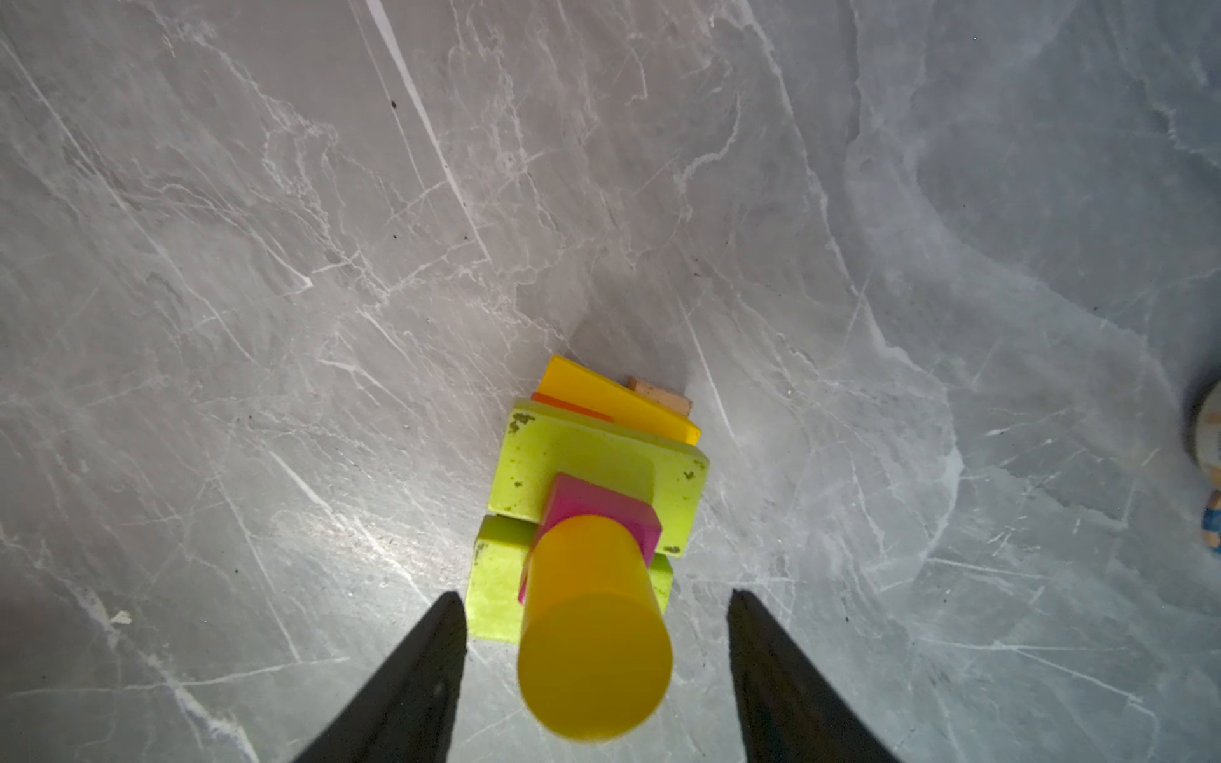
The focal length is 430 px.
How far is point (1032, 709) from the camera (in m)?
0.223
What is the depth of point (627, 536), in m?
0.105
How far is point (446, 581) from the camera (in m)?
0.187
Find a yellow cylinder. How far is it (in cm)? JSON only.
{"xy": [595, 658], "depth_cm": 8.1}
